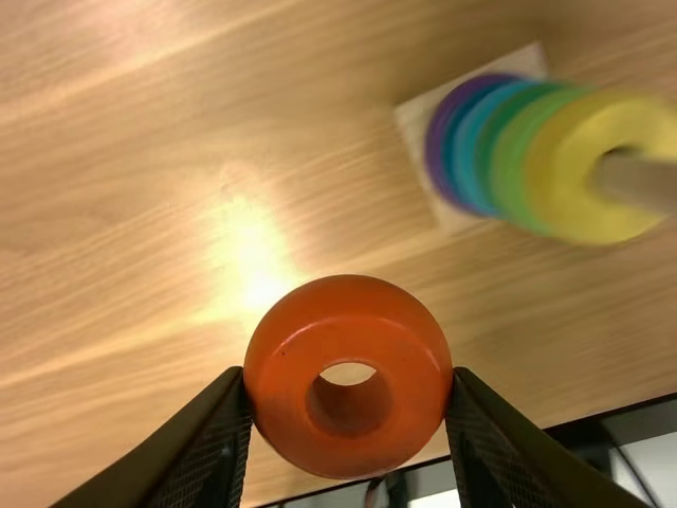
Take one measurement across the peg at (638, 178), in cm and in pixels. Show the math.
Physical size ≈ 1.2 cm
Edge pixels: (634, 203), (642, 160)
Size in pixels = sqrt((642 - 634)^2 + (203 - 160)^2) = 44 px
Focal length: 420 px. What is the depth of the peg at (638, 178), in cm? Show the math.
Depth = focal length * physical size / size in pixels = 420 * 1.2 / 44 = 11.5 cm
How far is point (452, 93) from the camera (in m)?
0.220
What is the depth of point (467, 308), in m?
0.294
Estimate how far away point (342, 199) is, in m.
0.268
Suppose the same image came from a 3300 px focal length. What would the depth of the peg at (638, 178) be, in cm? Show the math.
Depth = focal length * physical size / size in pixels = 3300 * 1.2 / 44 = 90.0 cm
